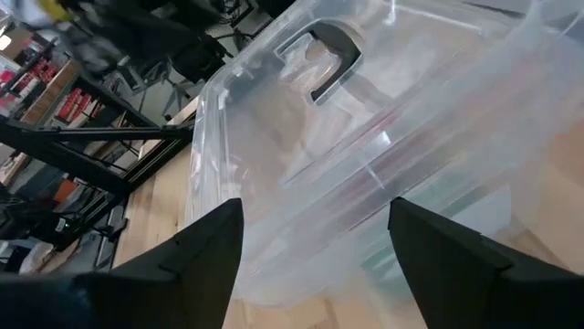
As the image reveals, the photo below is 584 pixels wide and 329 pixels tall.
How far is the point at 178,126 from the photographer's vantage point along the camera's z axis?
645 millimetres

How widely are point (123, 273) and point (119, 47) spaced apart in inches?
11.89

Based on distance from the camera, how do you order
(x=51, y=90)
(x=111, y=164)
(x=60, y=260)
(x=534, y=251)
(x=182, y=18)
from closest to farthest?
(x=534, y=251), (x=182, y=18), (x=111, y=164), (x=51, y=90), (x=60, y=260)

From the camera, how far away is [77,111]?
1.776m

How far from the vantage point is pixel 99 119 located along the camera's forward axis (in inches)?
71.89

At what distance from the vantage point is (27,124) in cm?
57.5

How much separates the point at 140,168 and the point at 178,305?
74.4 cm

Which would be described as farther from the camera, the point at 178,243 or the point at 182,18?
the point at 182,18

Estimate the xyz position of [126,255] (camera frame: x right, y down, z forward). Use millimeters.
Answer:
(-316, 177, 566)

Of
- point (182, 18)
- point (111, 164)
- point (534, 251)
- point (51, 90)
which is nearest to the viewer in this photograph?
point (534, 251)

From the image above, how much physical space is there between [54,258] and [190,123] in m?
1.915

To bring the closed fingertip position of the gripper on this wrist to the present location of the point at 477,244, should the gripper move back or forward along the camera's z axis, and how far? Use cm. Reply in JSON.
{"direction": "back", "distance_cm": 4.0}

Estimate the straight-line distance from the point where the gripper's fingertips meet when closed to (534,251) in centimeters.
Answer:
20.0

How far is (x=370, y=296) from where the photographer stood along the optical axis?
257 mm

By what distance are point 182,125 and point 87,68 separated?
0.357 m

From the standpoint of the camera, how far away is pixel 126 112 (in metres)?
1.828

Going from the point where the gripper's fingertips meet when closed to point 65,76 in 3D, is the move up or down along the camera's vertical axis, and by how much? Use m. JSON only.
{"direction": "up", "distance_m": 0.475}

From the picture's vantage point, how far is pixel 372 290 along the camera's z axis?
258mm

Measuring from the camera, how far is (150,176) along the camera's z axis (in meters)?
0.691

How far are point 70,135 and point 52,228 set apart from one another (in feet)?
1.029

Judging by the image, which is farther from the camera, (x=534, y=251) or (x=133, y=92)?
(x=133, y=92)

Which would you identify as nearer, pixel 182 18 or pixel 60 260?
pixel 182 18

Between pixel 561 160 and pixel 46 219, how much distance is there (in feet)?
3.249

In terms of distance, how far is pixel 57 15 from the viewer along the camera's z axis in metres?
0.258

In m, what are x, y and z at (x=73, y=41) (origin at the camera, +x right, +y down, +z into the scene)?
(-0.204, -0.114, 0.276)

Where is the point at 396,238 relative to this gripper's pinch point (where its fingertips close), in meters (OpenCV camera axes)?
(0.026, 0.007, -0.008)

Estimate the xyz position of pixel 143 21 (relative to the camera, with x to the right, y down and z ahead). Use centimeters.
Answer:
(-13.8, -13.3, 27.5)
